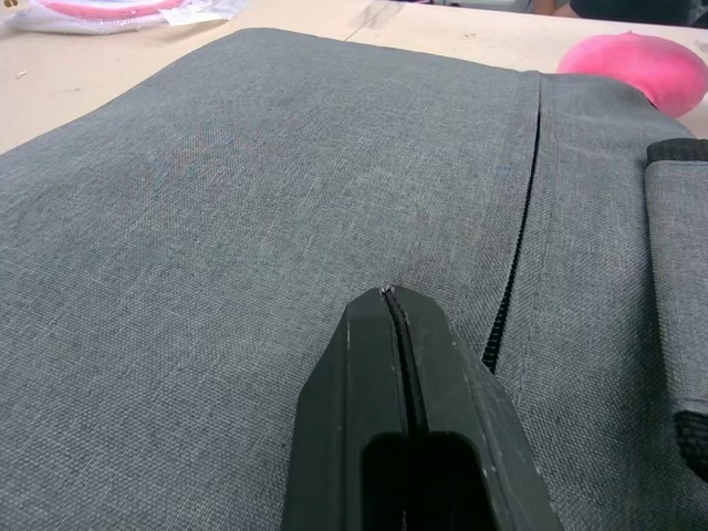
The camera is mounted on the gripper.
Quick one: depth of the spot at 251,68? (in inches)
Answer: ~7.4 in
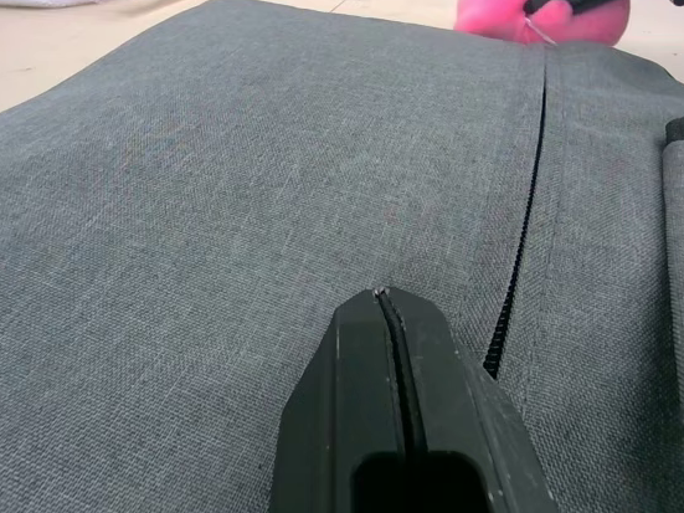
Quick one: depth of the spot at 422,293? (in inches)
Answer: ~4.0 in
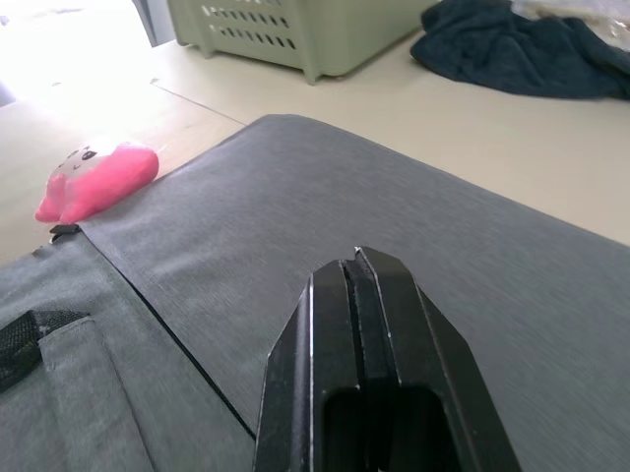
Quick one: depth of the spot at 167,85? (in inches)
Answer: ~20.2 in
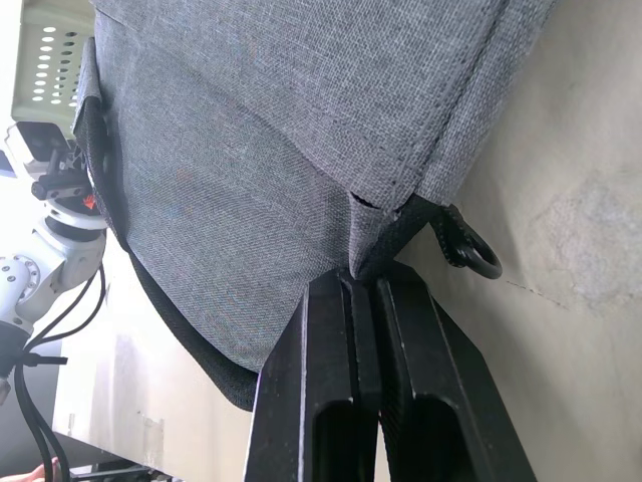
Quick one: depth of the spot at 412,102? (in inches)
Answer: ~2.6 in
